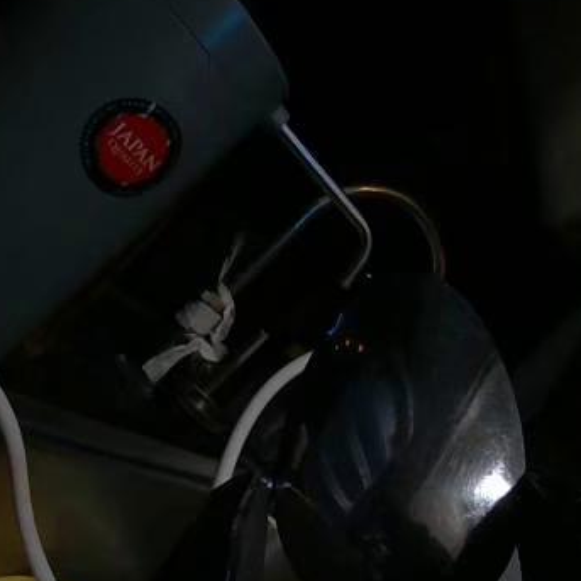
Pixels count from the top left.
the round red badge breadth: 0.044 m
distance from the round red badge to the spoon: 0.256 m
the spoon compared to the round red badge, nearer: the spoon
